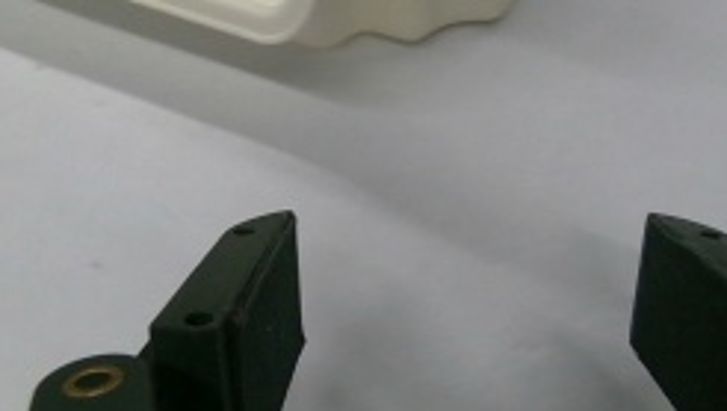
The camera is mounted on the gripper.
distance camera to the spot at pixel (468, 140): 14.0 centimetres.
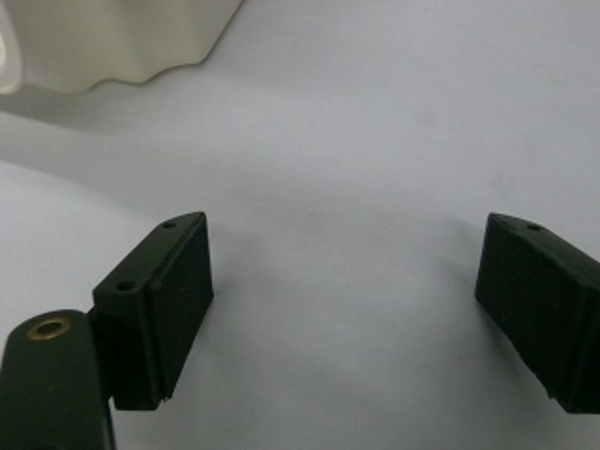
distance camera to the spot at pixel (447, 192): 11.9 centimetres.
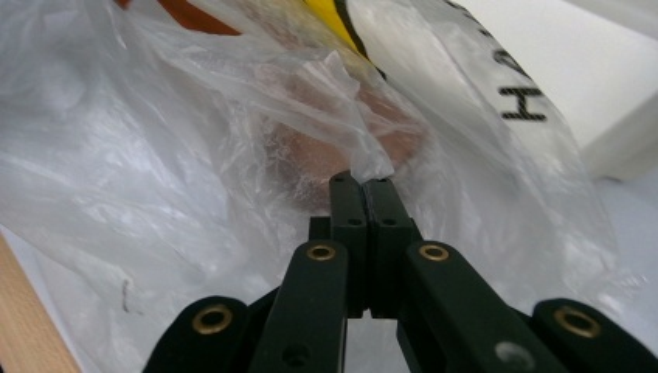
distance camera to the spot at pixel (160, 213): 17.1 centimetres.
